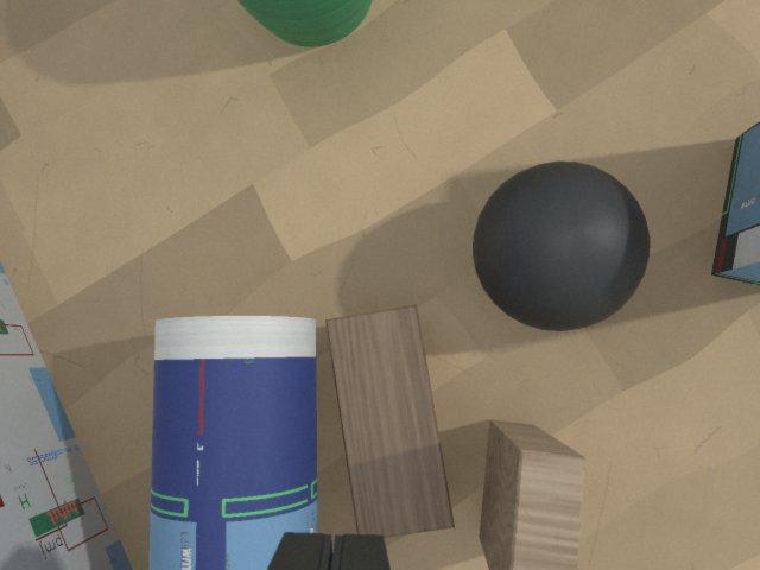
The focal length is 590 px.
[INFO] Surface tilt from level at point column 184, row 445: 17 degrees
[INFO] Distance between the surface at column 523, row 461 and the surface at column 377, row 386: 7.4 centimeters
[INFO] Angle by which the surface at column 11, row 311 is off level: 90 degrees
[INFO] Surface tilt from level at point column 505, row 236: 47 degrees
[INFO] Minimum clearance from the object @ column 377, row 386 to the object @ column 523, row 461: 1.3 centimeters
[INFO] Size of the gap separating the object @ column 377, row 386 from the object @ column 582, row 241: 2.7 centimeters
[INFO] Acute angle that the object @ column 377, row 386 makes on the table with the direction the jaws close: 79 degrees
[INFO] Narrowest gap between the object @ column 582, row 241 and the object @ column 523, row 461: 4.0 centimeters
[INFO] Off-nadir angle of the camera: 8 degrees
